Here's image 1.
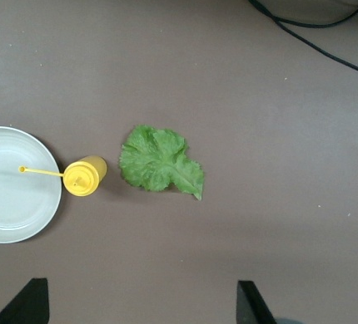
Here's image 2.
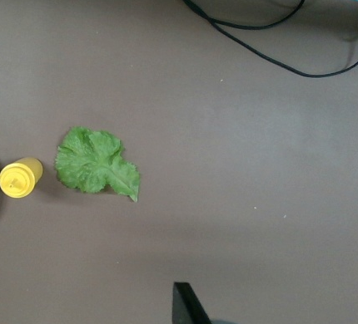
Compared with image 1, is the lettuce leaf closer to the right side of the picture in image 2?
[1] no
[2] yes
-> 1
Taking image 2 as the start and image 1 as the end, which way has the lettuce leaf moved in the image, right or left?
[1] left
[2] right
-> 2
